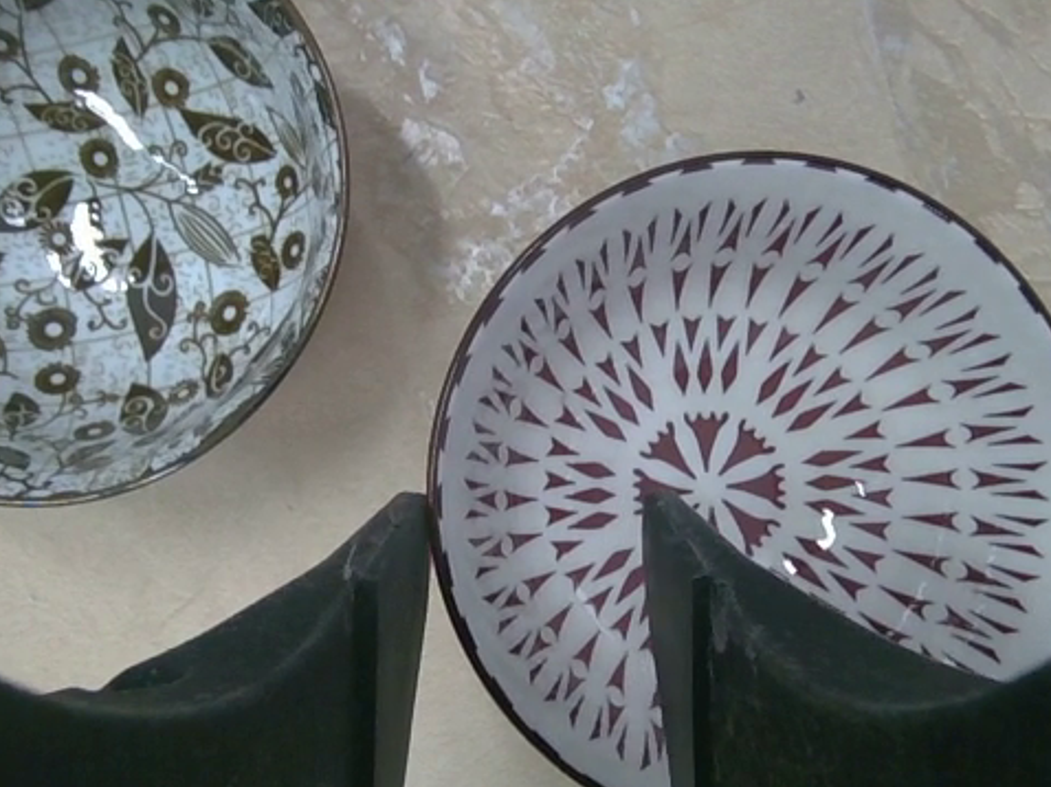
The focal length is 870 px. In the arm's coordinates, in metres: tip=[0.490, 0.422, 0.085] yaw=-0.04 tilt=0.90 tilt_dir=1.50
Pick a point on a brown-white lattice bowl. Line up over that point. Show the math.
Brown-white lattice bowl: at (82, 148)
Going straight down, the gripper lands at: (531, 497)
Gap right in the picture ≈ -0.105 m
Gap up in the picture ≈ 0.080 m
Picture right, in the arm's axes = (cos(yaw), sin(yaw)) = (cos(-0.04), sin(-0.04)) = (0.999, -0.040)
Picture up, in the arm's axes = (-sin(yaw), cos(yaw)) = (0.040, 0.999)
Move = gap right × picture right + gap up × picture up = -0.105 × (0.999, -0.040) + 0.080 × (0.040, 0.999) = (-0.102, 0.084) m
Goal = tip + move = (0.490, 0.422) + (-0.102, 0.084) = (0.388, 0.506) m
Distance to move = √((-0.102)² + 0.084²) = 0.132 m
Lined up before moving (within 0.02 m)? 0.132 ≥ 0.02, so no
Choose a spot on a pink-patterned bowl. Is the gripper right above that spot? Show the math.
Pink-patterned bowl: at (777, 337)
Going straight down, the gripper lands at: (531, 497)
Gap right in the picture ≈ 0.052 m
Gap up in the picture ≈ 0.032 m
Picture right, in the arm's axes = (cos(yaw), sin(yaw)) = (cos(-0.04), sin(-0.04)) = (0.999, -0.040)
Picture up, in the arm's axes = (-sin(yaw), cos(yaw)) = (0.040, 0.999)
Move = gap right × picture right + gap up × picture up = 0.052 × (0.999, -0.040) + 0.032 × (0.040, 0.999) = (0.053, 0.030) m
Goal = tip + move = (0.490, 0.422) + (0.053, 0.030) = (0.543, 0.452) m
Distance to move = √(0.053² + 0.030²) = 0.061 m
Lined up (within 0.02 m)? 0.061 ≥ 0.02, so no
